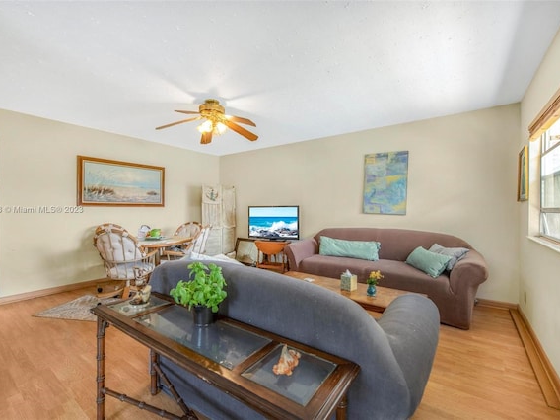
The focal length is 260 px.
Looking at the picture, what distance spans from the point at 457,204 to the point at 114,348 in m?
4.15

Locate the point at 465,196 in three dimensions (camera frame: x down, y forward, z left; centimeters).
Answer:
(-17, 340, -238)

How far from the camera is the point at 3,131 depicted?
310cm

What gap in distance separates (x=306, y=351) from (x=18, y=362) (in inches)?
96.5

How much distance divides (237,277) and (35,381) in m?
1.80

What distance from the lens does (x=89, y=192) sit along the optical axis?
12.6ft

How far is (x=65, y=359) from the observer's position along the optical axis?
1994 mm

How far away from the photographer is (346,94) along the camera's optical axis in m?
2.83

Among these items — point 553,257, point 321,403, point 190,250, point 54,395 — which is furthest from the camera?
point 190,250

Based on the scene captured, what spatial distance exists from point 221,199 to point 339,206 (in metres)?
2.56

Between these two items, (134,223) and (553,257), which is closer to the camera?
(553,257)

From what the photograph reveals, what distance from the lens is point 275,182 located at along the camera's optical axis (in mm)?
5132

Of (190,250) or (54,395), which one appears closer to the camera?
(54,395)

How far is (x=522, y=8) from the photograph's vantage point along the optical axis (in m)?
1.67

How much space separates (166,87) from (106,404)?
105 inches

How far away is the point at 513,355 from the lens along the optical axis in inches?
85.4

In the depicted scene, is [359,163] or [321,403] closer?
[321,403]

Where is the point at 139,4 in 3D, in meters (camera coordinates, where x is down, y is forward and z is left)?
(-1.27, 1.57, 0.87)

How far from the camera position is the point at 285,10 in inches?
64.7

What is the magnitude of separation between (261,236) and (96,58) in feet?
11.6

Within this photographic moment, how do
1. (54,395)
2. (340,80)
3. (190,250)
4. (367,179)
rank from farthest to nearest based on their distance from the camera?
(367,179) → (190,250) → (340,80) → (54,395)

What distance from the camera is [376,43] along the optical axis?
1.97 meters

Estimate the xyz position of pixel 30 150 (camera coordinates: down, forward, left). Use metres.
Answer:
(-0.79, 3.32, 3.33)
